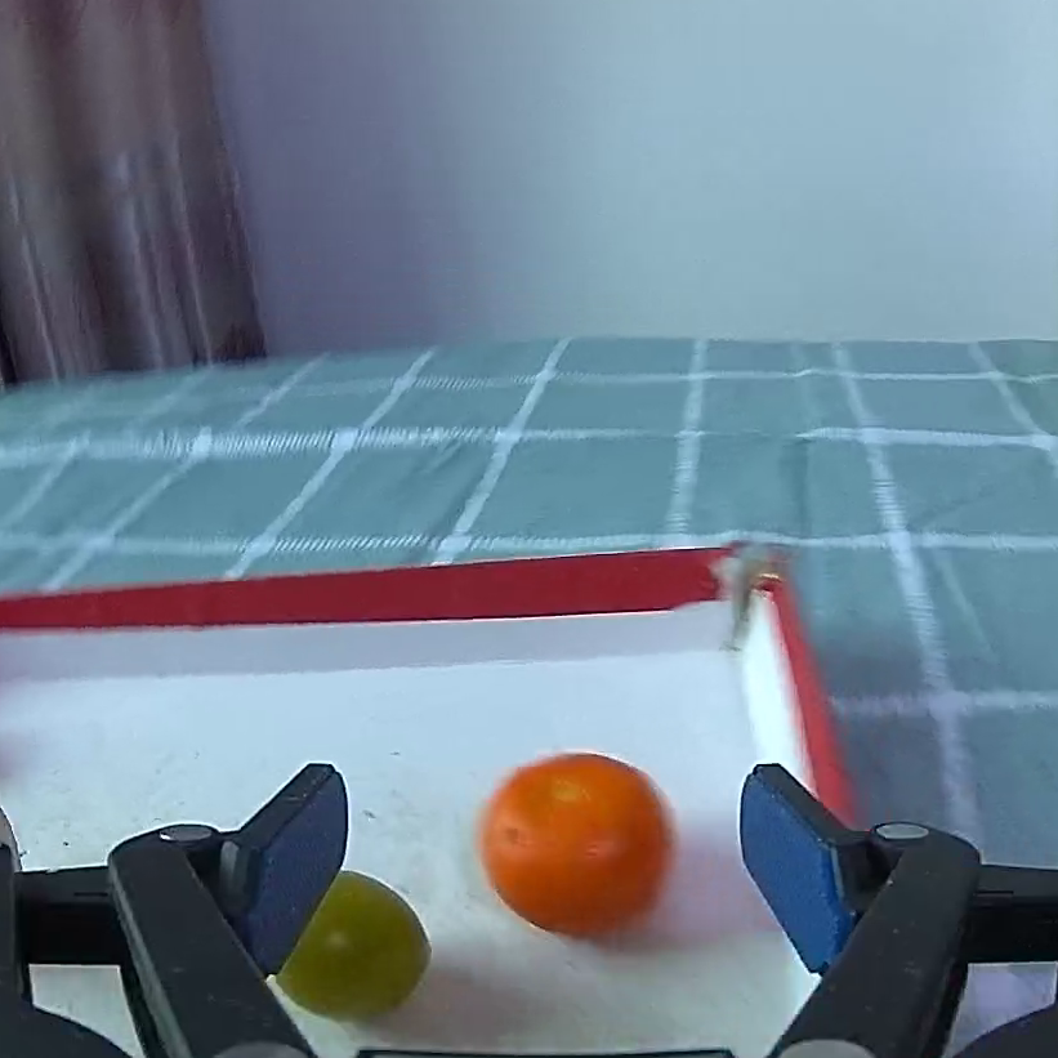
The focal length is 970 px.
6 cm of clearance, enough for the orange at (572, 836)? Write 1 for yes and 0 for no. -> 1
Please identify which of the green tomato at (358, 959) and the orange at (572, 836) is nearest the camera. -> The green tomato is nearer.
